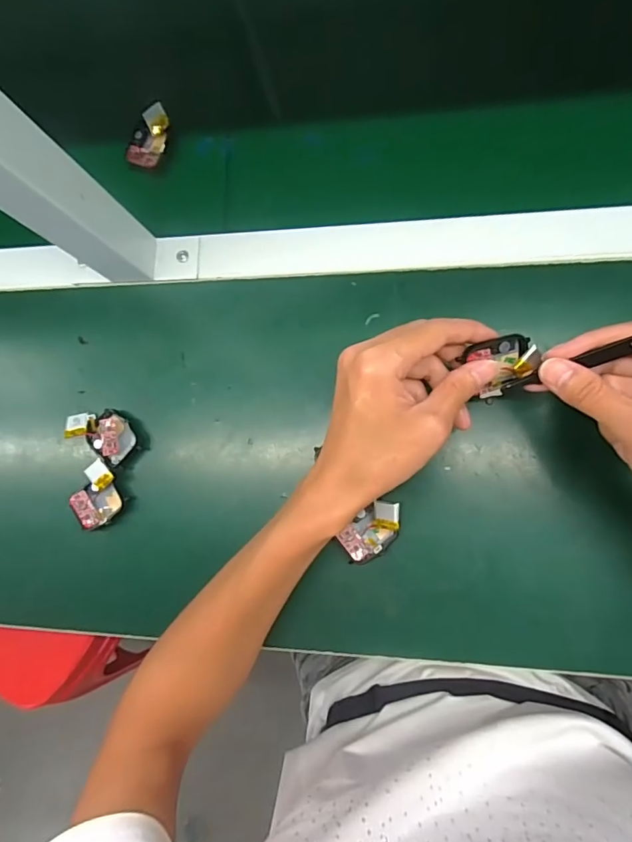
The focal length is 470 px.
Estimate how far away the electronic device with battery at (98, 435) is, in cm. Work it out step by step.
Edges: (69, 415), (130, 454)
Physical size ≈ 6.1 cm
Size in pixels = √((130 − 69)² + (454 − 415)²) = 72 px
Distance = focal length × physical size / size in pixels = 470 × 6.1 / 72 = 39.8 cm
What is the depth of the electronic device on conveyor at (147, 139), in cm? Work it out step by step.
Edges: (161, 103), (134, 166)
Physical size ≈ 6.1 cm
Size in pixels = √((161 − 134)² + (166 − 103)²) = 69 px
Distance = focal length × physical size / size in pixels = 470 × 6.1 / 69 = 41.6 cm
